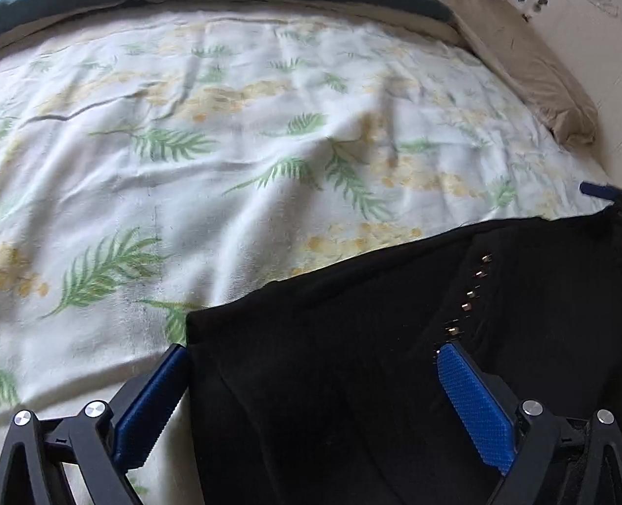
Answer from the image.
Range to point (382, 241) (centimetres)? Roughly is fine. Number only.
17
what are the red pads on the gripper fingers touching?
the pads are blue, not red, and they're at the black fabric
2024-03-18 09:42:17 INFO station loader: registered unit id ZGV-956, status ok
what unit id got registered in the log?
the registered unit id is ZGV-956.
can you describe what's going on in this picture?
a gripper with blue pads is reaching over a bed and is right at a piece of black fabric. the bed has a white cover printed with green fern leaves and yellow flowers. there's a beige pillow or cushion near the top right.
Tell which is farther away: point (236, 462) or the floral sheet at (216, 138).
floral sheet at (216, 138)
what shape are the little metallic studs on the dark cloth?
small and roundish
